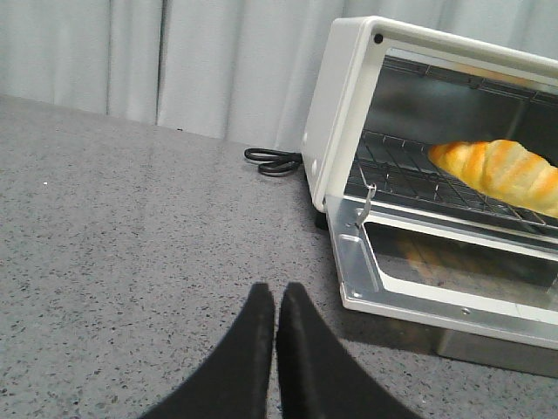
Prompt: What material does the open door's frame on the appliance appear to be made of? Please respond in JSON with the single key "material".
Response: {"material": "metal"}

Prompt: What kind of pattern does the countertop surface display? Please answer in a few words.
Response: Fine, dark and light speckles

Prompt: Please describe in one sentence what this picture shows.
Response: A white toaster oven with its door open stands on a speckled grey countertop, with a golden-brown bread-like item on its rack, a coiled black cord beside it, and dark gripper fingers in the foreground.

Prompt: Guess how far the surface at (46, 303) is from the lens. (in inches) Roughly is fine. Format: JSON
Response: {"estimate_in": 10}

